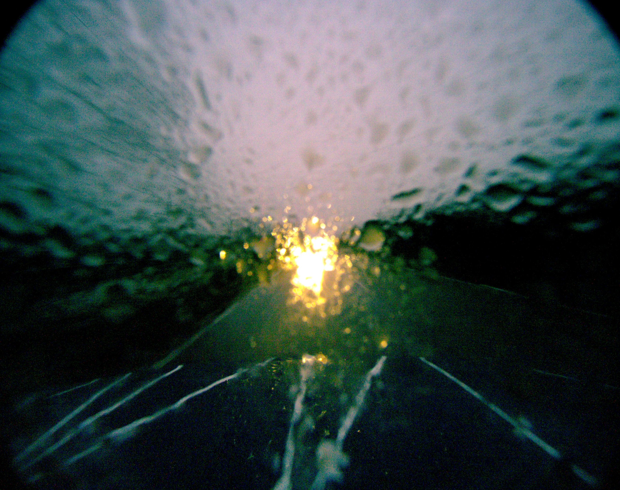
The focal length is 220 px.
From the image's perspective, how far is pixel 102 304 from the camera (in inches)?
569

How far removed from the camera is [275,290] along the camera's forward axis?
27.5 feet

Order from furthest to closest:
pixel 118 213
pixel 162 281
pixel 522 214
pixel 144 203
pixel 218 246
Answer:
pixel 162 281 → pixel 218 246 → pixel 144 203 → pixel 522 214 → pixel 118 213

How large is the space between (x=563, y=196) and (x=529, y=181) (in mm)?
1927

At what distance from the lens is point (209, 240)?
15242 millimetres

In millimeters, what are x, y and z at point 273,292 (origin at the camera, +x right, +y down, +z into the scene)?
(-1381, 1637, 7884)

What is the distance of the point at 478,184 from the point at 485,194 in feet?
3.60

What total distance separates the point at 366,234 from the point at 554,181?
120 ft

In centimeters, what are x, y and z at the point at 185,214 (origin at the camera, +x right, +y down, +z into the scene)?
(-791, -207, 1372)

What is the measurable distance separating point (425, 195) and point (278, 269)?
16.9 metres

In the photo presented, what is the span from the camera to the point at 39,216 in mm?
8533

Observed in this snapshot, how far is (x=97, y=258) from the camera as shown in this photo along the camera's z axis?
2096 cm

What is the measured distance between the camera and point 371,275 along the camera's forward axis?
1150 centimetres

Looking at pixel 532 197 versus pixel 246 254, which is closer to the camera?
pixel 532 197

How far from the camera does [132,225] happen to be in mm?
13075

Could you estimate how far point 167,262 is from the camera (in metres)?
32.1

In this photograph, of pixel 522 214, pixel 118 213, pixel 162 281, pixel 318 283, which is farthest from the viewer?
pixel 162 281

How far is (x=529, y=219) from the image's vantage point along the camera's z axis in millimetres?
10301

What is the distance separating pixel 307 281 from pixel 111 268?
2435 centimetres

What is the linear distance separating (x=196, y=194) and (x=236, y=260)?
8.24 m

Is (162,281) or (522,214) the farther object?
(162,281)

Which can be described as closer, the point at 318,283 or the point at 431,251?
the point at 318,283

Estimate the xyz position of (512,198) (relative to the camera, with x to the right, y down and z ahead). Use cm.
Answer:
(1249, -303, 1349)
